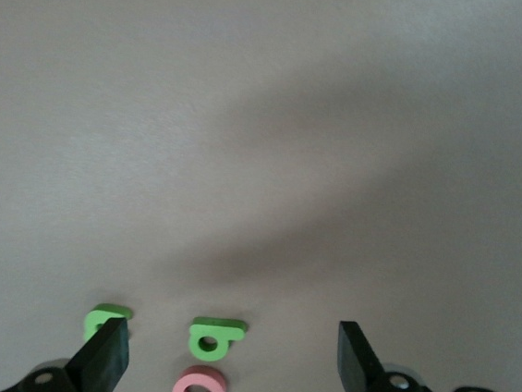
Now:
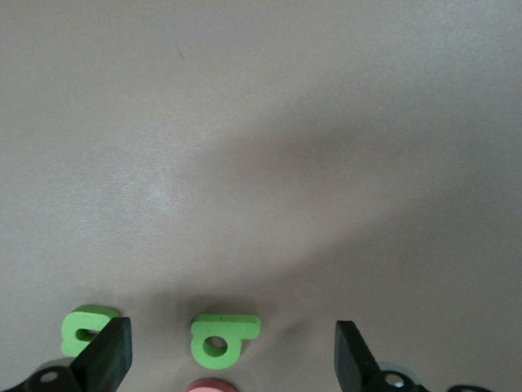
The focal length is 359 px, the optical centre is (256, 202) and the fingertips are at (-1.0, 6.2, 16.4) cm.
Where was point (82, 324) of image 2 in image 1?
[100, 320]
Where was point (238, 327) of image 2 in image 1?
[227, 331]
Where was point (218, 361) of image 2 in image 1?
[210, 355]
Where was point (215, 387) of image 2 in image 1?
[206, 374]
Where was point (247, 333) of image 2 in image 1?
[234, 335]
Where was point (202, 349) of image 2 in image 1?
[197, 345]
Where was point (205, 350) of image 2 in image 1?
[199, 346]
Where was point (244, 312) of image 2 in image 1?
[233, 318]
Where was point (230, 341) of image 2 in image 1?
[220, 341]
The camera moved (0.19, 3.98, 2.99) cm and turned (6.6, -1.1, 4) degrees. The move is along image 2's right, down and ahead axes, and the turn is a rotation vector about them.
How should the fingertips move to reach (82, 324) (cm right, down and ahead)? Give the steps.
Same point in image 1: (100, 320)
Lens distortion: small
Corrected for the turn = (100, 320) rotated by (-6.6, 1.1, -4) degrees = (111, 378)
Shift in y = 378 − 324 = 54 px
Pixels from centre = 378 − 202 = 176 px
Depth = (focal length × move down − pixels from centre × move ahead) / shift = (359 × 3.98 − 176 × 2.99) / 54 = (1428.82 − 526.24) / 54 = 902.58 / 54 = 16.7 cm
Right of the camera = (x − centre x) × depth / focal length = (82 − 256) × 16.7 / 359 = -8.1 cm
Down from the camera = (y − centre y) × depth / focal length = (324 − 202) × 16.7 / 359 = 5.7 cm
Offset = (right, down, depth) − fingertips = (-8.1, 5.7, 16.7) − (-1.0, 6.2, 16.4) = (-7.1, -0.5, 0.3) cm
Between the fingers? no
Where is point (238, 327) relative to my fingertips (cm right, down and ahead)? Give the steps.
Same point in image 1: (227, 331)
Lens distortion: small
Corrected for the turn = (227, 331) rotated by (-6.6, 1.1, -4) degrees = (244, 381)
Shift in y = 381 − 327 = 54 px
Pixels from centre = 381 − 202 = 179 px
Depth = (focal length × move down − pixels from centre × move ahead) / shift = (359 × 3.98 − 179 × 2.99) / 54 = (1428.82 − 535.21) / 54 = 893.61 / 54 = 16.5 cm
Right of the camera = (x − centre x) × depth / focal length = (238 − 256) × 16.5 / 359 = -0.8 cm
Down from the camera = (y − centre y) × depth / focal length = (327 − 202) × 16.5 / 359 = 5.7 cm
Offset = (right, down, depth) − fingertips = (-0.8, 5.7, 16.5) − (-1.0, 6.2, 16.4) = (0.2, -0.5, 0.1) cm
Between the fingers? yes
